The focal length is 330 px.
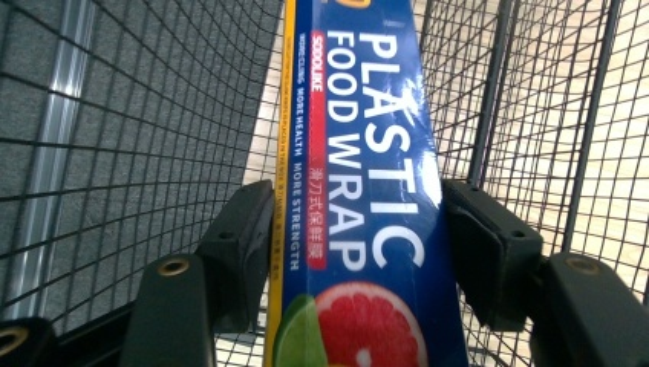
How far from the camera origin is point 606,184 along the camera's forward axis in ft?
0.97

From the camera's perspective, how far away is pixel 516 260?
0.06 m

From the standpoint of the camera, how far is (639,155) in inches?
11.64

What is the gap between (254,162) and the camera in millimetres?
291

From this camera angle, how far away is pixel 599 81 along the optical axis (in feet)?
0.49

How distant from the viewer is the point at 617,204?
0.30 meters
